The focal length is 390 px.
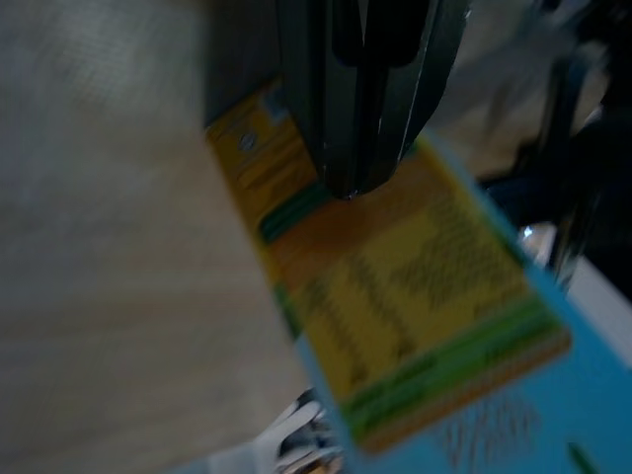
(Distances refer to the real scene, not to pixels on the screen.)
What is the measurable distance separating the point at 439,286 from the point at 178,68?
121mm

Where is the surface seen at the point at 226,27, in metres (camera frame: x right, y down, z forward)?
(-0.032, -0.078, 0.140)

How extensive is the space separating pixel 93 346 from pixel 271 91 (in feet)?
0.682

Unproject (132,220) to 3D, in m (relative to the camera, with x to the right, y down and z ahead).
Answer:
(-0.090, -0.011, 0.191)

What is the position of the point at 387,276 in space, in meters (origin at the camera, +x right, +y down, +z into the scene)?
(0.019, 0.009, 0.105)

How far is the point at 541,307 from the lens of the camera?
8.9 cm

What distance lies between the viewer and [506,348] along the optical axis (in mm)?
89

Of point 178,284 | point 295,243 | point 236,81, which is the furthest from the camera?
point 178,284

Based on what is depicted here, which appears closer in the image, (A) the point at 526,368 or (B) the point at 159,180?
(A) the point at 526,368

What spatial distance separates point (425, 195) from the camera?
0.109 m

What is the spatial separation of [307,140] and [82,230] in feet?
0.491

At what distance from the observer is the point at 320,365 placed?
0.341 ft

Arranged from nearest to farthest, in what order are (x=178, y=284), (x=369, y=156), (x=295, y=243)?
(x=369, y=156) < (x=295, y=243) < (x=178, y=284)

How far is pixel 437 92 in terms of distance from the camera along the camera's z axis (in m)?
0.074

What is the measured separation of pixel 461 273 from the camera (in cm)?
9.8

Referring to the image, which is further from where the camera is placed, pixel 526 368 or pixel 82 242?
pixel 82 242

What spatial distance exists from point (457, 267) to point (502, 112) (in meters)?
0.193

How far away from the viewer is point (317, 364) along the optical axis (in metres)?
0.104

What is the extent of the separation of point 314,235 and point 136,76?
0.090 metres

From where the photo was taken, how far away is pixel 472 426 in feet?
0.284

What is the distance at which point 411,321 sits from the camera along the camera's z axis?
0.323 feet

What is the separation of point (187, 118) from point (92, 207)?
6.1 centimetres

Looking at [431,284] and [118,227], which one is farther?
[118,227]
